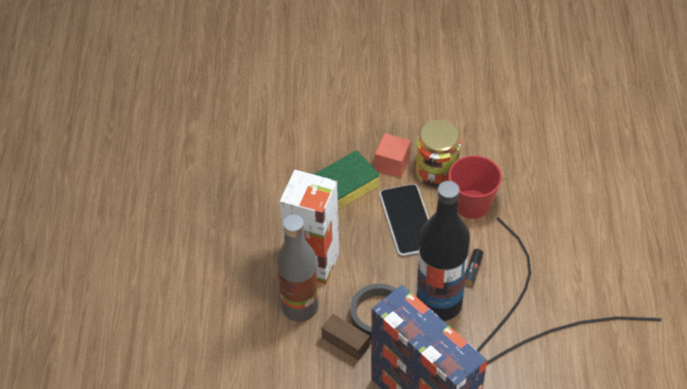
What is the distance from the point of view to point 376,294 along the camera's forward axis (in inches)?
81.62

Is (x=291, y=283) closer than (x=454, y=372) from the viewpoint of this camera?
No

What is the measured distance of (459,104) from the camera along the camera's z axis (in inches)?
91.57

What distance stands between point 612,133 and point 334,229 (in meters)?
0.576

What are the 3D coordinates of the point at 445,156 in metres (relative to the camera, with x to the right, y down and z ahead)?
(0.173, -0.065, 2.139)

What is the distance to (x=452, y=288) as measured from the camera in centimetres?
197.4

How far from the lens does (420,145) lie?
215.3 cm

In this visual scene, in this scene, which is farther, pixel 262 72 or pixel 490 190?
pixel 262 72

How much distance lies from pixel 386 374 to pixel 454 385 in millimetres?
198

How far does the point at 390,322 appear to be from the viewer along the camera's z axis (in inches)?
71.02

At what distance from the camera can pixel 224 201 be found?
7.216 feet

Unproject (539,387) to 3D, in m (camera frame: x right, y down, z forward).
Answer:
(0.304, 0.300, 1.970)

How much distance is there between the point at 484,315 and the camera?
205.1 cm

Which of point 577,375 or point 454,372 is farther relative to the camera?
point 577,375

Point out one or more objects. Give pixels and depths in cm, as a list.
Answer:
- bottle (443, 256): 189.9 cm
- block (392, 156): 219.1 cm

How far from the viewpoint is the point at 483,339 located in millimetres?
2024

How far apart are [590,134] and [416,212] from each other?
1.200ft

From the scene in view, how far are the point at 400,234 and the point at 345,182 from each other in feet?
0.436
